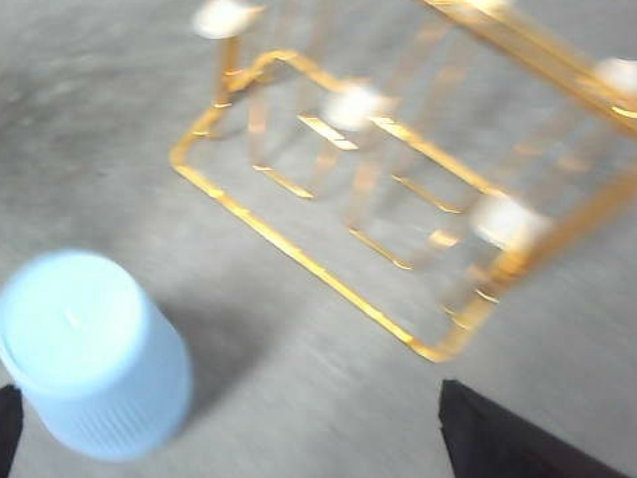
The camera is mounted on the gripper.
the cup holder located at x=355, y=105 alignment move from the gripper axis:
right 0.055 m, up 0.038 m
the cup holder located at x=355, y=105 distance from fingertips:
0.186 m
